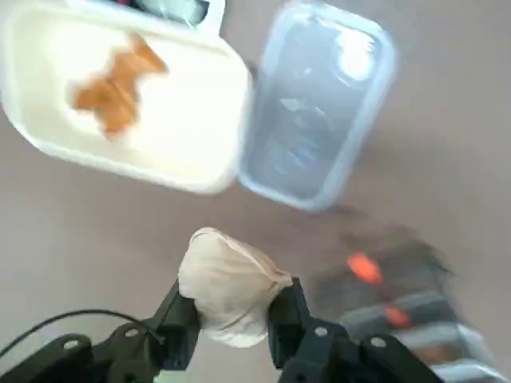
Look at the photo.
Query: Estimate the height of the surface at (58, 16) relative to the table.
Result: Its height is 0.070 meters.
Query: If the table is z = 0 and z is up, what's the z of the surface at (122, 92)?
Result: Its height is 0.052 meters.
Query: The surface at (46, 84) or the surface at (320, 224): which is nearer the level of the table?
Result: It's the surface at (320, 224).
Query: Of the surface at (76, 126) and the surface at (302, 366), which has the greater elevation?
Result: The surface at (302, 366) is higher.
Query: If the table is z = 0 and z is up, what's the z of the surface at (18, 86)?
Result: Its height is 0.087 meters.
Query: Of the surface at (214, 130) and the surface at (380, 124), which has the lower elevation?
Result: The surface at (380, 124) is lower.
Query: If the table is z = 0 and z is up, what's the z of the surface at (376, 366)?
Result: It's 0.256 meters up.
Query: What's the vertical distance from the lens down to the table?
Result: The camera is at 0.322 meters.
